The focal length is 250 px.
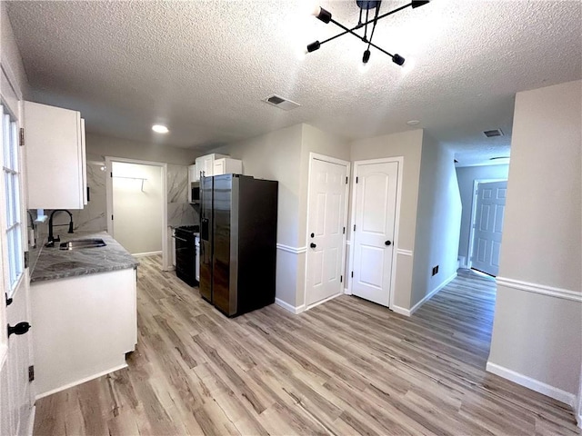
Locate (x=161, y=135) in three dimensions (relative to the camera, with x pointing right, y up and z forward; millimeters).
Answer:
(-2006, 1274, 3793)

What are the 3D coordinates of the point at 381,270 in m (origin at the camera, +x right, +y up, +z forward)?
(1.28, -0.74, 3.47)

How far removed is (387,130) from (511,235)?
1784 millimetres

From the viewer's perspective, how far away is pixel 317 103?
7.80 ft

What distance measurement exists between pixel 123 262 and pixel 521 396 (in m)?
3.40

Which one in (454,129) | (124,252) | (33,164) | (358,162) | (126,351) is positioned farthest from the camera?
(358,162)

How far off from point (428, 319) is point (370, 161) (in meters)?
2.24

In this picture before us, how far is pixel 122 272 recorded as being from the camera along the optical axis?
6.80ft

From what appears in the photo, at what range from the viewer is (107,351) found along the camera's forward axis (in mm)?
2027

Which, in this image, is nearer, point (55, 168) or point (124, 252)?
point (55, 168)

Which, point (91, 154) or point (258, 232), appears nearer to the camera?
point (258, 232)

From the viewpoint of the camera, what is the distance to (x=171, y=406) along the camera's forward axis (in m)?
1.73

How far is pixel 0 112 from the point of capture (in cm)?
111

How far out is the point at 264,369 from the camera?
2.14m

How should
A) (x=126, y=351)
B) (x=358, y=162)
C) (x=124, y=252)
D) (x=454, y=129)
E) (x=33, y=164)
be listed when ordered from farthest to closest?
1. (x=358, y=162)
2. (x=454, y=129)
3. (x=124, y=252)
4. (x=126, y=351)
5. (x=33, y=164)

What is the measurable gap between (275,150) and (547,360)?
3370 millimetres

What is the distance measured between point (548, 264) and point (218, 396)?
9.00 feet

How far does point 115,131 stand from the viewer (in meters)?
3.57

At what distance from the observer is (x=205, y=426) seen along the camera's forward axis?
1.59 metres

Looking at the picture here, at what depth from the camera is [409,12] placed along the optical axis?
1.23 m

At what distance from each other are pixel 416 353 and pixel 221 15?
3104 mm

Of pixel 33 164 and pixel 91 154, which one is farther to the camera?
pixel 91 154

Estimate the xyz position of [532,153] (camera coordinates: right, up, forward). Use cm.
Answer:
(196, 53, 198)
